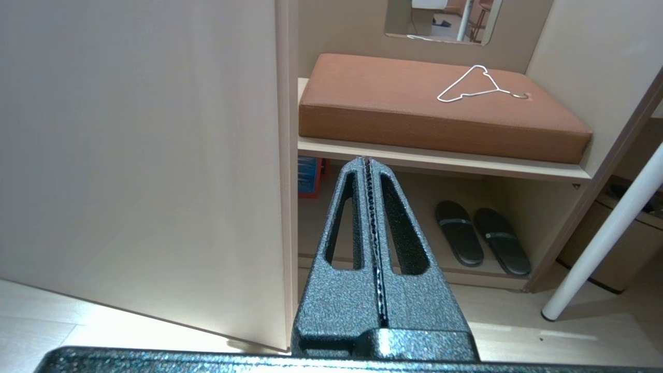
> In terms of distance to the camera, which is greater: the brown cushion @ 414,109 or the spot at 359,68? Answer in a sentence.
My answer is the spot at 359,68.
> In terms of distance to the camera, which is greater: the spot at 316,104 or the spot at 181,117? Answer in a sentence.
My answer is the spot at 316,104.
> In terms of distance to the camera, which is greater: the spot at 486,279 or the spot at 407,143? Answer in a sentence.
My answer is the spot at 486,279.
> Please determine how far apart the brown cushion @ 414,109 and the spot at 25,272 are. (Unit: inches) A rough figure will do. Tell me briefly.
Around 43 inches.
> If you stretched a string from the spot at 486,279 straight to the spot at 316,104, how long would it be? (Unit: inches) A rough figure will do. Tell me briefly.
Close to 29 inches.
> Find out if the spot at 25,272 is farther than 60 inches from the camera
no
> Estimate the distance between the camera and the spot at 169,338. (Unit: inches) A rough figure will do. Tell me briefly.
33 inches or so.
